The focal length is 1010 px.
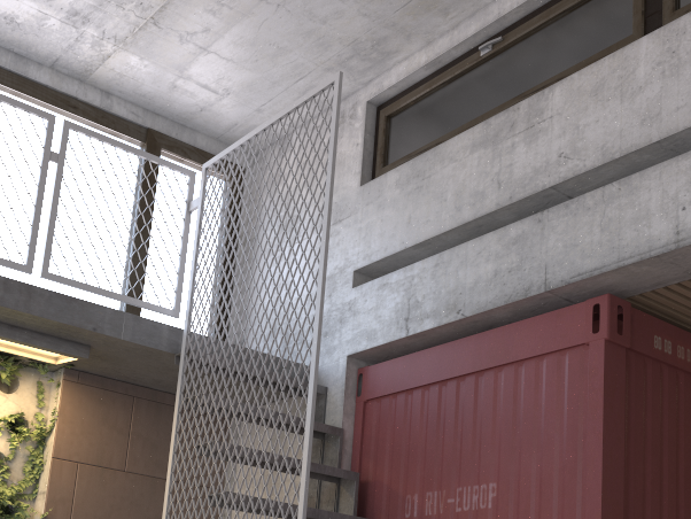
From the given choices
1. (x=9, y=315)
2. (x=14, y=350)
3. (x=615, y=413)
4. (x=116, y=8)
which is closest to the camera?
(x=615, y=413)

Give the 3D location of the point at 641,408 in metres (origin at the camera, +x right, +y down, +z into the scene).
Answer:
(1.43, 0.71, 4.81)

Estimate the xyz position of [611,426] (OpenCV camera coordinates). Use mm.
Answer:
(1234, 766, 4596)

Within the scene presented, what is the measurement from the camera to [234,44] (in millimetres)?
6646

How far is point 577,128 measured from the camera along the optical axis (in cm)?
518

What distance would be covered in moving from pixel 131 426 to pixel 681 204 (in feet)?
12.1

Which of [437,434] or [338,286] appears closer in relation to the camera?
[437,434]

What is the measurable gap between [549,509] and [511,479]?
309 millimetres

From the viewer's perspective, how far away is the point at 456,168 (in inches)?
231

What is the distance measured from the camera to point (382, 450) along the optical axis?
5809 mm

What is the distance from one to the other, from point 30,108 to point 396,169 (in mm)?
2135

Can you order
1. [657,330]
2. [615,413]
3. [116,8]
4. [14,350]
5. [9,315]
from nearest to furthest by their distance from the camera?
[615,413] < [657,330] < [9,315] < [14,350] < [116,8]

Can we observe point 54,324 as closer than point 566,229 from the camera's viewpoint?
No

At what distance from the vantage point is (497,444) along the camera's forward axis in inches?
200

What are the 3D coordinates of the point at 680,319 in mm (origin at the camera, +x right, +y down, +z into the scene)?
(1730, 310, 5212)

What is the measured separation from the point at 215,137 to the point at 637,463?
425 cm

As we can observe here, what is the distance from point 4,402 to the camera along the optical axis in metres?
6.17

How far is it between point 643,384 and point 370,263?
201 cm

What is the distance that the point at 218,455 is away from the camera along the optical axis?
5112 millimetres

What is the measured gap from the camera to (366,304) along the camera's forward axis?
618 cm

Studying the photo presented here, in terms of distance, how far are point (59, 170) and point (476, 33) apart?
2.50 meters

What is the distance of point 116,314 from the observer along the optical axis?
571cm

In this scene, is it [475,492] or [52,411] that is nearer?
[475,492]
